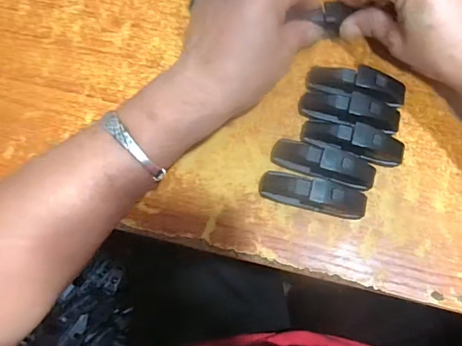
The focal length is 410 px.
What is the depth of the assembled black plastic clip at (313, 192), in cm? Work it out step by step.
Edge pixels: (259, 181), (366, 206)
Actual span ~ 7.7 cm
Span in the image = sqrt((366 - 259)**2 + (206 - 181)**2) = 110 px
Distance from the camera = focal length * actual span / span in the image = 410 * 7.7 / 110 = 28.7 cm
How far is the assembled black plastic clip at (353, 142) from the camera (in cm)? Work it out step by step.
Edge pixels: (302, 124), (403, 159)
Actual span ~ 7.8 cm
Span in the image = sqrt((403 - 302)**2 + (159 - 124)**2) = 107 px
Distance from the camera = focal length * actual span / span in the image = 410 * 7.8 / 107 = 29.9 cm
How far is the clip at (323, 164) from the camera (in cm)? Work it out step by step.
Edge pixels: (272, 148), (374, 176)
Actual span ~ 7.6 cm
Span in the image = sqrt((374 - 272)**2 + (176 - 148)**2) = 106 px
Distance from the camera = focal length * actual span / span in the image = 410 * 7.6 / 106 = 29.4 cm
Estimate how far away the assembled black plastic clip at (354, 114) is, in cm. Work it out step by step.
Edge pixels: (299, 100), (400, 119)
Actual span ~ 7.7 cm
Span in the image = sqrt((400 - 299)**2 + (119 - 100)**2) = 103 px
Distance from the camera = focal length * actual span / span in the image = 410 * 7.7 / 103 = 30.7 cm
